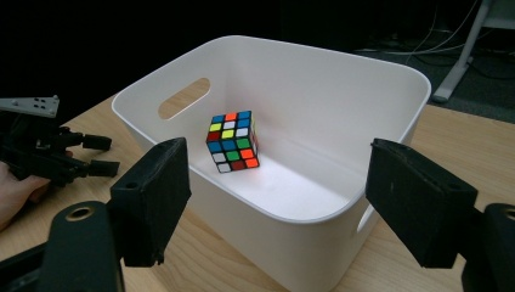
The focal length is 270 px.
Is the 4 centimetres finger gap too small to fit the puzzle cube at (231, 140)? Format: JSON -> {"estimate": true}
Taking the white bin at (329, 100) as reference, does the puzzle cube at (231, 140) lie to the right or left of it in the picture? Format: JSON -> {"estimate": "left"}
